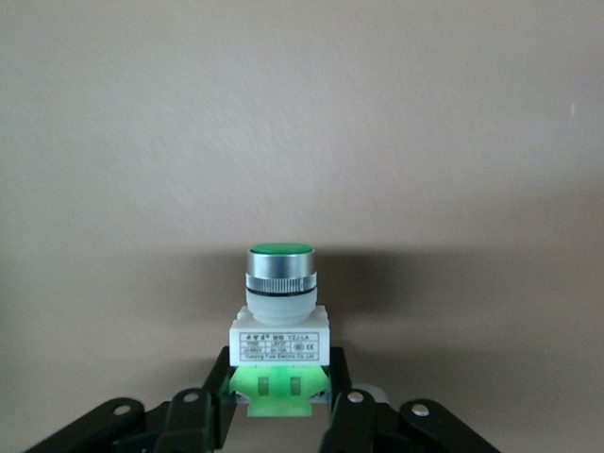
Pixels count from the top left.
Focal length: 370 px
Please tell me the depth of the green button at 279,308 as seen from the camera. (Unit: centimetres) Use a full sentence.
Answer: In camera coordinates, the green button at 279,308 has a depth of 13.0 cm.
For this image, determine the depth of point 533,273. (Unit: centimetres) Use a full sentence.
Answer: The distance from the camera to point 533,273 comes out to 17.3 cm.
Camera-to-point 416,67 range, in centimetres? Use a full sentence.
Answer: The estimated depth of point 416,67 from the camera is 16.5 cm.
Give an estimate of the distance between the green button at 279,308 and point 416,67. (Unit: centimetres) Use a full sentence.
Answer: The actual distance between the green button at 279,308 and point 416,67 is close to 12.3 cm.
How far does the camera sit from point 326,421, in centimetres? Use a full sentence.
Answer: The distance from the camera to point 326,421 comes out to 17.5 cm.
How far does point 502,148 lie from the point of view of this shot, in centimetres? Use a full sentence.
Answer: The depth of point 502,148 is 16.8 cm.
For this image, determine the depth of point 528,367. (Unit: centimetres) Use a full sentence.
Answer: Along the camera's viewing axis, point 528,367 is 17.7 cm out.
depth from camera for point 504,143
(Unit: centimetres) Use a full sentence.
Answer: The depth of point 504,143 is 16.8 cm.
